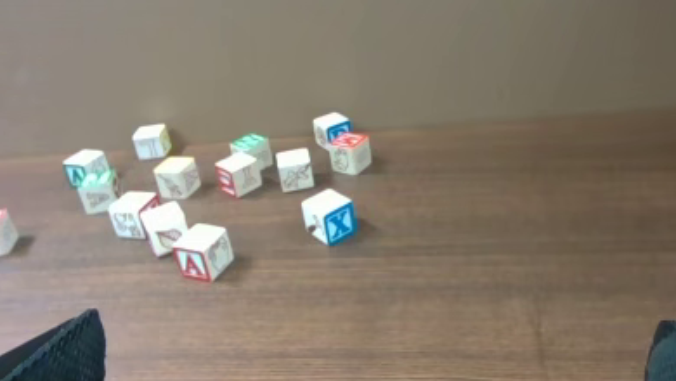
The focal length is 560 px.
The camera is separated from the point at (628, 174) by 48.3cm.
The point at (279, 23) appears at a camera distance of 59.6cm.
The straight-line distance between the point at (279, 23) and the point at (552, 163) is 31.6cm.
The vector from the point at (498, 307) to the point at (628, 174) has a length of 21.1cm.
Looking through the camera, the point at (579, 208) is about 45.0cm away.
